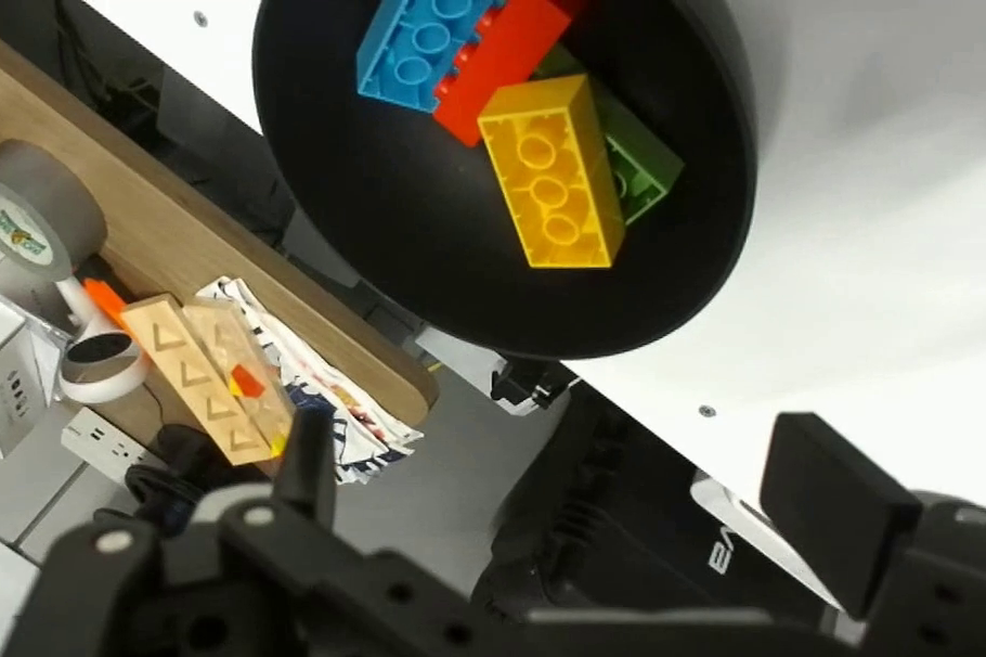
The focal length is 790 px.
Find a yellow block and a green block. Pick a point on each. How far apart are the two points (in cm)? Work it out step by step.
Yellow block: at (545, 179), depth: about 27.1 cm
Green block: at (645, 164), depth: about 27.2 cm
Offset across the image: about 3.5 cm
Depth offset = 27.2 - 27.1 = 0.1 cm
Straight-line distance = sqrt(offset across the image^2 + depth offset^2) = sqrt(3.5^2 + 0.1^2) = 3.5 cm
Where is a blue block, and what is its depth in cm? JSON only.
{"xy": [410, 53], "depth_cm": 26.4}
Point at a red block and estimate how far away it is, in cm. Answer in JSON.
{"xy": [500, 66], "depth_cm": 26.1}
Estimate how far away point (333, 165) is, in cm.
30.8
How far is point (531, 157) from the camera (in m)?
0.27
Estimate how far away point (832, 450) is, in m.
0.14
